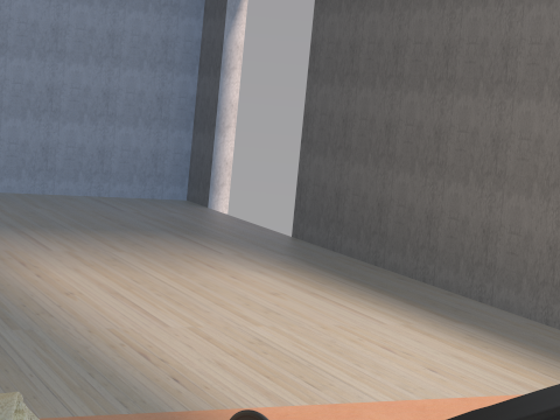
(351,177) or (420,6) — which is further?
(351,177)

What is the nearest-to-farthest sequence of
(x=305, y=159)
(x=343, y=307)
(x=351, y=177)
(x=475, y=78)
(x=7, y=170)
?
1. (x=343, y=307)
2. (x=475, y=78)
3. (x=351, y=177)
4. (x=305, y=159)
5. (x=7, y=170)

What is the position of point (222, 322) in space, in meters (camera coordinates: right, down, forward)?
(-0.26, 0.50, 4.64)

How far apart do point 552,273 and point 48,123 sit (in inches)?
184

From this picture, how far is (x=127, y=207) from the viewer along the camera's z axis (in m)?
8.32

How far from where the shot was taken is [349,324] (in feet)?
16.0

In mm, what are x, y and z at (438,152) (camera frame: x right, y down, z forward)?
(919, -342, 6169)

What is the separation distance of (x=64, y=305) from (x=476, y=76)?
269 centimetres

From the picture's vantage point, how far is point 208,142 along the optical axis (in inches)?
350

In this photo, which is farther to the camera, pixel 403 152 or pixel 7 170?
pixel 7 170

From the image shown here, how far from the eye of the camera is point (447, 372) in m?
4.23

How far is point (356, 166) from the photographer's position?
6902 millimetres

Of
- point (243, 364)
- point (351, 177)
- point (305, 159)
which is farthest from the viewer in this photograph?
point (305, 159)

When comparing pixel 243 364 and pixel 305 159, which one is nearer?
pixel 243 364

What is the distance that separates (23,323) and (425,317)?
6.69 feet

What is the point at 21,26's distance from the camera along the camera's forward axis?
27.1ft

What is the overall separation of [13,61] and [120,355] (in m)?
4.97

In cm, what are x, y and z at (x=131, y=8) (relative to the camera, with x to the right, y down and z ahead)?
(-127, -172, 871)

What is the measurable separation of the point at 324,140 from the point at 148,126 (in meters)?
2.25

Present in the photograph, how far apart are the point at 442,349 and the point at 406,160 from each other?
2032 mm

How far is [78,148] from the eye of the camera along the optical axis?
867 cm

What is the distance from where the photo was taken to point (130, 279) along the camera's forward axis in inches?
212

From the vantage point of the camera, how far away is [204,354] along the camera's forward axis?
407 centimetres
